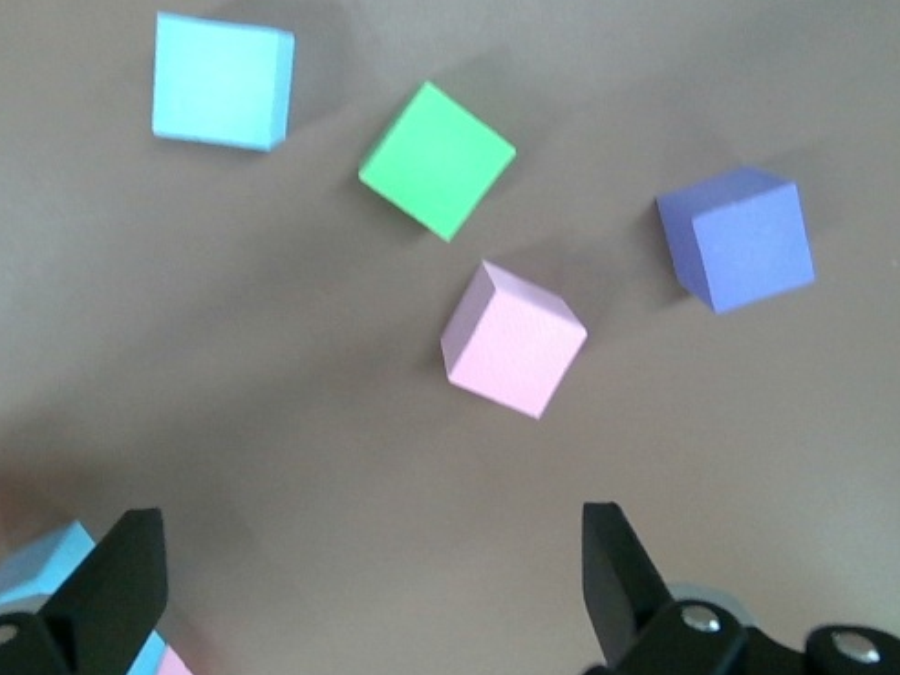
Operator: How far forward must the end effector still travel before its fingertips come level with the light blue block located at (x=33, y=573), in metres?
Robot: Something like 0.269 m.
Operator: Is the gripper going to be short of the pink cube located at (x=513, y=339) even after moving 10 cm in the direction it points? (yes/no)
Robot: yes
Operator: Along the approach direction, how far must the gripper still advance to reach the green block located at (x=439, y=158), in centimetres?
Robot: 22.3 cm.
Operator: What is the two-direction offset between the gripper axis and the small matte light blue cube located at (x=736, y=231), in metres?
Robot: It's 0.188 m to the right and 0.049 m up in the gripper's frame.
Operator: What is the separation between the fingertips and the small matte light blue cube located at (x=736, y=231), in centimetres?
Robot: Estimated at 30.3 cm.
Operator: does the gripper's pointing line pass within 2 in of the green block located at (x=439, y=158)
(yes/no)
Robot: no
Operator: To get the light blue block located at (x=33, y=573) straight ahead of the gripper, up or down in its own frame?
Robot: To aim directly at the light blue block located at (x=33, y=573), the end effector must shift, in its own frame, down.
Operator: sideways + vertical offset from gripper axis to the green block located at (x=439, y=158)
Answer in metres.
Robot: The in-plane displacement from the gripper axis to the green block located at (x=439, y=158) amounts to 0.023 m to the right and 0.089 m up.
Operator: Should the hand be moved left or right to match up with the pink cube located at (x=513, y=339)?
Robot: Pretty sure it's right.
